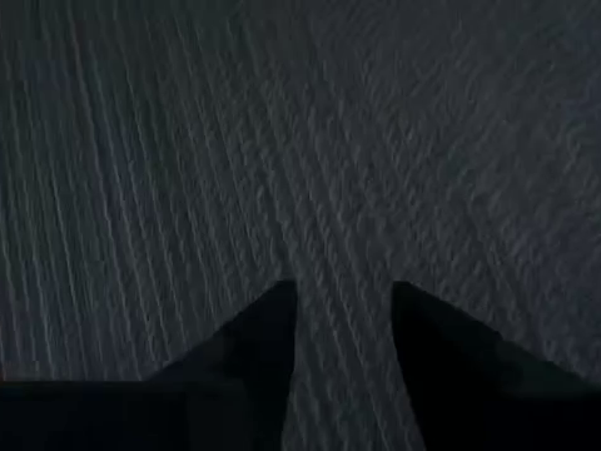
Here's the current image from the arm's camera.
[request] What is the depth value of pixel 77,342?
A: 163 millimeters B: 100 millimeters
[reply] A: 163 millimeters
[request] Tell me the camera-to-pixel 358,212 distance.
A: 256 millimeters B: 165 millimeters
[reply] B: 165 millimeters
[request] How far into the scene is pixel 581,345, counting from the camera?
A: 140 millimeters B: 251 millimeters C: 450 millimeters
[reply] A: 140 millimeters
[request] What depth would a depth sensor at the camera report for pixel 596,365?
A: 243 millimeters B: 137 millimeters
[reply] B: 137 millimeters
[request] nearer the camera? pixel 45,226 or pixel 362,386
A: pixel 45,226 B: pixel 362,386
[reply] B: pixel 362,386
